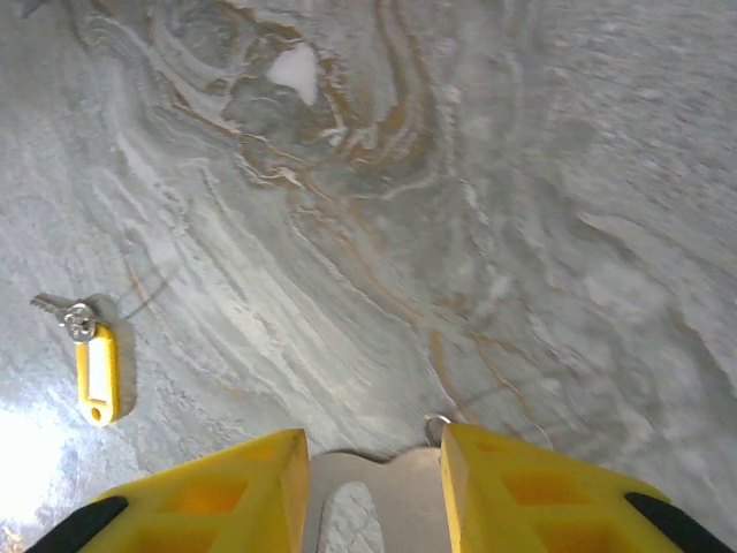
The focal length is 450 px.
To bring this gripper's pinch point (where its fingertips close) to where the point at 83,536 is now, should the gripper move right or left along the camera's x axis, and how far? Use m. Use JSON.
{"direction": "left", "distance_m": 0.037}

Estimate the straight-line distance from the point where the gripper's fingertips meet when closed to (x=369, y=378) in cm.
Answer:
7.3

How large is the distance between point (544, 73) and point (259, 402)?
15.7 centimetres

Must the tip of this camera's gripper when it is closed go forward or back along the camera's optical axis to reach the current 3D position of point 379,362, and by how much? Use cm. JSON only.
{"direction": "forward", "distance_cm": 7.1}

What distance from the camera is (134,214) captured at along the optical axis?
18.9 cm

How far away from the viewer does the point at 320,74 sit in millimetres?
159

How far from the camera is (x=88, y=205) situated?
19.6cm

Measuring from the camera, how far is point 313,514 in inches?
7.08

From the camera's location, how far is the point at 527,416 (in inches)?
5.95

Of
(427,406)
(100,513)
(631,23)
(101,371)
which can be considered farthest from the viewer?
(101,371)

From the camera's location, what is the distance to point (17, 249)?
211 mm

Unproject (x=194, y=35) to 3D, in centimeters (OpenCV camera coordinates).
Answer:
(-6.8, -9.3, 17.2)

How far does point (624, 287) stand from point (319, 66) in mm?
126

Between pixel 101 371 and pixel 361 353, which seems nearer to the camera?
pixel 361 353

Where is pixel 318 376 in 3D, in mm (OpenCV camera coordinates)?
(-20, 38, 172)

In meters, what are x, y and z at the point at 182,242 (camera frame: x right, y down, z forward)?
(-0.077, -0.014, 0.184)

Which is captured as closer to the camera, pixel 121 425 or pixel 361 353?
pixel 361 353

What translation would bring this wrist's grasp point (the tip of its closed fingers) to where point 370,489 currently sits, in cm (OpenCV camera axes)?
(-0.1, 4.5, 7.8)

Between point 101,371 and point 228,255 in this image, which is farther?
point 101,371

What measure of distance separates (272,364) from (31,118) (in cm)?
15.7

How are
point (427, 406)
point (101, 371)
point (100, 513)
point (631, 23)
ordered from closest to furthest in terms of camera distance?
point (100, 513) < point (631, 23) < point (427, 406) < point (101, 371)

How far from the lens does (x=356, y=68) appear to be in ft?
0.51

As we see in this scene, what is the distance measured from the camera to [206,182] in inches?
6.98

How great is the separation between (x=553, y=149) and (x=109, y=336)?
19.4cm

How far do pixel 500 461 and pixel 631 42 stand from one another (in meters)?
0.13

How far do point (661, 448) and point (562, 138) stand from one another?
0.10m

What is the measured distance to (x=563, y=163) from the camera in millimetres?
139
